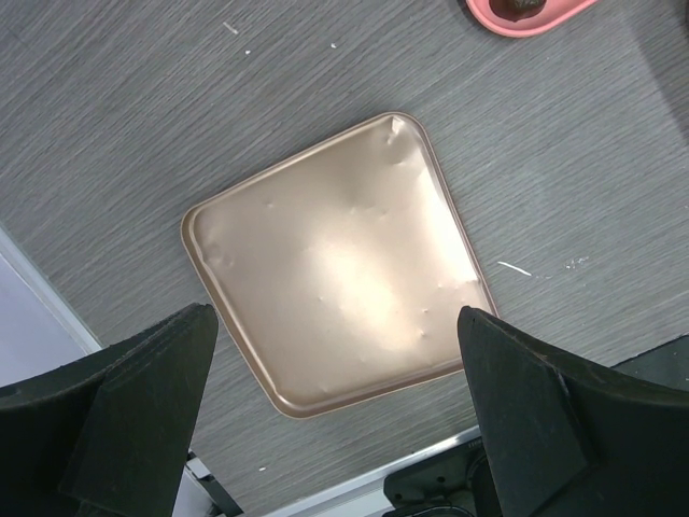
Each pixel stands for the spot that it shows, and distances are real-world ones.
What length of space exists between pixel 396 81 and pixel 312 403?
248 millimetres

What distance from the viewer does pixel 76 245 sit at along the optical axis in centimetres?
33.0

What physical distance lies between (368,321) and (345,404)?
0.07 meters

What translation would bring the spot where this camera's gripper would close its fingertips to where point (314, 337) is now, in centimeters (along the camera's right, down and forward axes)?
(-2.0, 4.0, 17.4)

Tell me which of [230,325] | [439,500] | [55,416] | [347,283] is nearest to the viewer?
[55,416]

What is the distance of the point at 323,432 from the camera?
1.150ft

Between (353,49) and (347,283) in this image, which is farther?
(347,283)

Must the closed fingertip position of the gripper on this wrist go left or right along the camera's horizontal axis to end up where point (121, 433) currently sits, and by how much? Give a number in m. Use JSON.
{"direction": "left", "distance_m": 0.043}

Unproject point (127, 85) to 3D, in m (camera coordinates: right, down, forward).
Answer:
(-0.149, -0.120, 0.286)

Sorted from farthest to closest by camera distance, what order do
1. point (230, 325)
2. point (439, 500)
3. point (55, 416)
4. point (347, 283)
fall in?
1. point (439, 500)
2. point (230, 325)
3. point (347, 283)
4. point (55, 416)

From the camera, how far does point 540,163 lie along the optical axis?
0.27m

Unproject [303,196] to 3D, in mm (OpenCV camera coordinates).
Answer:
(-29, -44, 291)

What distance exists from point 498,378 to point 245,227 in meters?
0.23

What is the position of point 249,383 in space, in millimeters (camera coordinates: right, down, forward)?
(-79, 101, 346)

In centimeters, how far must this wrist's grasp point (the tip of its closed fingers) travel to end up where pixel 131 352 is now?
7.0

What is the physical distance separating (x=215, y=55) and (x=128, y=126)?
82 mm

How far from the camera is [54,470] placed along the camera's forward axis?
66 millimetres

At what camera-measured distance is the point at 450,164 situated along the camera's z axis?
27.3 centimetres

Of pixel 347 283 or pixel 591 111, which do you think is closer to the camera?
pixel 591 111

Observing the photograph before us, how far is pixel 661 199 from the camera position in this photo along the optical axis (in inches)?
10.28

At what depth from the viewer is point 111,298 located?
1.117 ft

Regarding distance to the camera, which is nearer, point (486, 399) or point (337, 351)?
point (486, 399)

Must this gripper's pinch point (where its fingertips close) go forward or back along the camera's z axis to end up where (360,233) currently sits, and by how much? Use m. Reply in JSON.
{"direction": "forward", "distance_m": 0.144}

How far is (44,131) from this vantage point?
305 mm

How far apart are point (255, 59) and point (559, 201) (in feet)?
0.71

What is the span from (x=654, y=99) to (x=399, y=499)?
34.5 centimetres

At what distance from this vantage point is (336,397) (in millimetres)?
337
